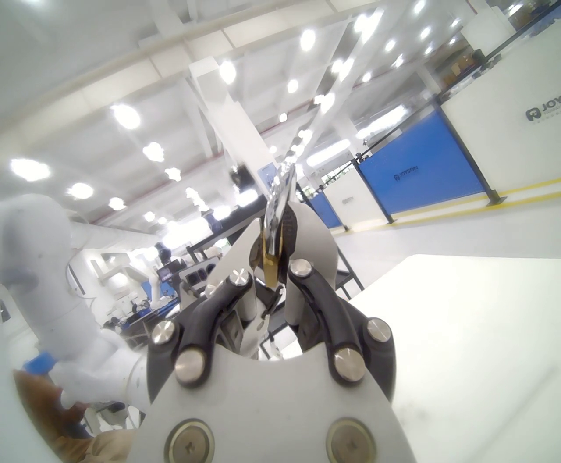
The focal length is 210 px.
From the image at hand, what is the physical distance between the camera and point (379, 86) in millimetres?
5740

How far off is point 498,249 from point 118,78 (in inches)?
172.03

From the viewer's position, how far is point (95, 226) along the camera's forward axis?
499.1 centimetres

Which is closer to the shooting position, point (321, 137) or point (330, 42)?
point (330, 42)

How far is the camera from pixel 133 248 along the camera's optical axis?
5.86 m

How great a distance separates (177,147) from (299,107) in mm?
3075

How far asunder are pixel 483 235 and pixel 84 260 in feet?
22.98

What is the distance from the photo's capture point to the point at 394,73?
5.41 metres

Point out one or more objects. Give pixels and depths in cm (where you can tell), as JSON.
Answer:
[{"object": "lock", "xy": [268, 265], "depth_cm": 12.3}, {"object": "silver shackle", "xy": [281, 194]}]

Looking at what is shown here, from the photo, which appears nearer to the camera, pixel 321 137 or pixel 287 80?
pixel 287 80

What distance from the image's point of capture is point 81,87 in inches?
101.26

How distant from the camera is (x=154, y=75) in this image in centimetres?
272.5

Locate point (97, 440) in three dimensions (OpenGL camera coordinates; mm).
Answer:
(-661, -808, -687)

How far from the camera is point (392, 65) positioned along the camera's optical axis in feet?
17.23

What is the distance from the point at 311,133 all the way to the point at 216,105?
3.29 m

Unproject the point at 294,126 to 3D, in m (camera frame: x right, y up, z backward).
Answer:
(0.529, 2.670, -5.756)

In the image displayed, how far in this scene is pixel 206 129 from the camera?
14.786 feet

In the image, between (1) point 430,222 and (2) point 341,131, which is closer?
(1) point 430,222
